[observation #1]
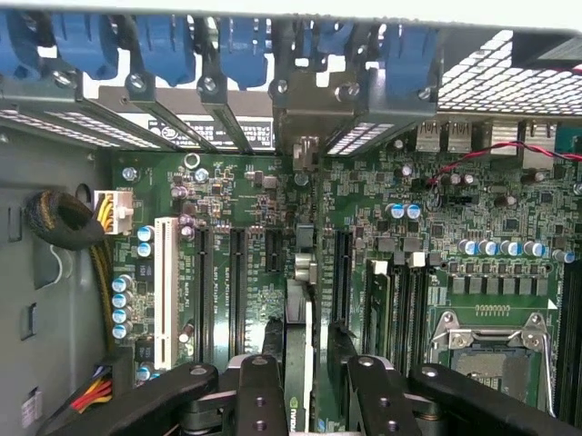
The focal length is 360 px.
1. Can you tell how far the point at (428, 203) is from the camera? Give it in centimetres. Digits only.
21.5
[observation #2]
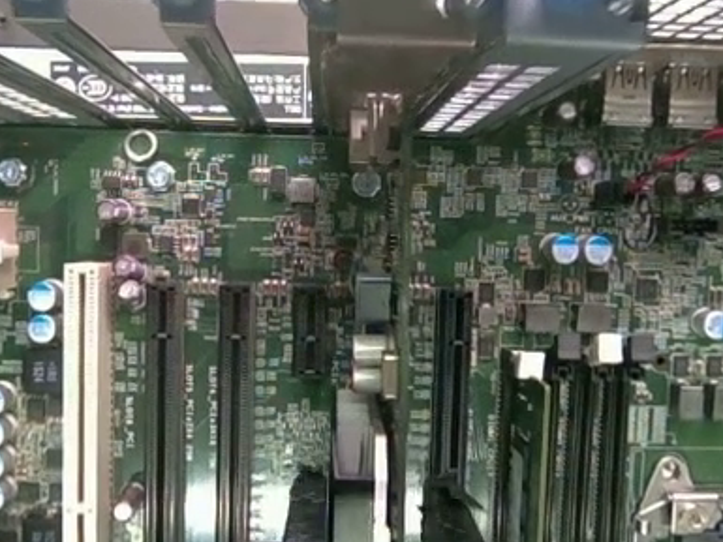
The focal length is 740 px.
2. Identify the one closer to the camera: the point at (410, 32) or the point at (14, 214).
point at (410, 32)
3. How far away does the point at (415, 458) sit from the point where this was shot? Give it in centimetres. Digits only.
21.5
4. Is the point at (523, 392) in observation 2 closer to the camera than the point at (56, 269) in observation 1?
nope
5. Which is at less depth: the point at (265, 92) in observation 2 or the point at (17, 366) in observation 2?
point at (265, 92) in observation 2
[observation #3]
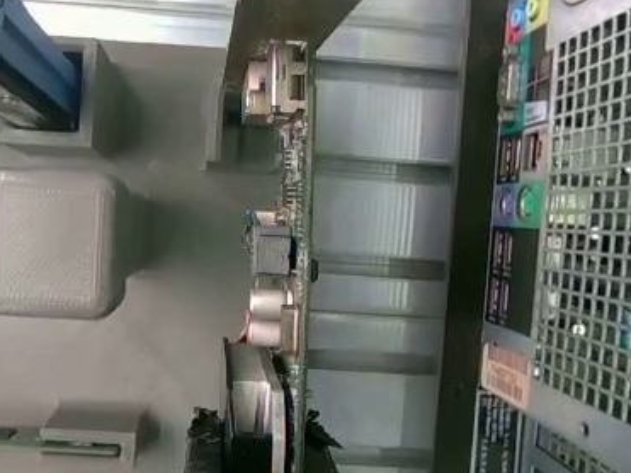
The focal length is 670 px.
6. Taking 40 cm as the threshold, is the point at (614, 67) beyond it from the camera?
nope
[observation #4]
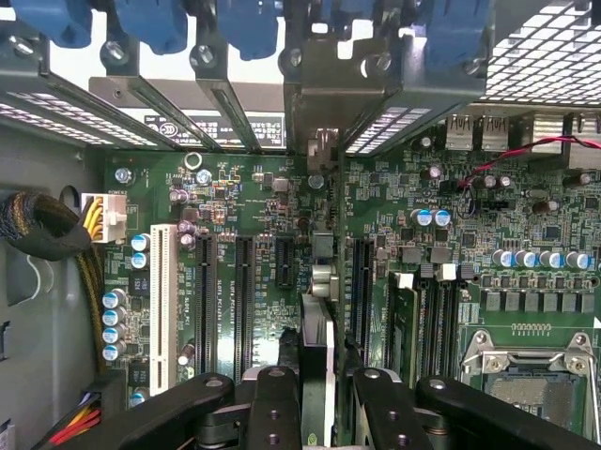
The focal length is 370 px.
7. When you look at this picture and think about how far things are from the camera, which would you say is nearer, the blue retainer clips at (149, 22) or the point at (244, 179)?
blue retainer clips at (149, 22)
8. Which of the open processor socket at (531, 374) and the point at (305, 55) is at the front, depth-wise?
point at (305, 55)
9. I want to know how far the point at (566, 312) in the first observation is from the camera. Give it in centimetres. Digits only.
22.1
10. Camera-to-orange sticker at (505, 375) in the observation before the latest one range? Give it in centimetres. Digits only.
25.3
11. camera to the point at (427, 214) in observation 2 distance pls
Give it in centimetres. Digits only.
21.4
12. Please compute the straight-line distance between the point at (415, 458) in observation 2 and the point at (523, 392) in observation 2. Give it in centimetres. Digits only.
3.7
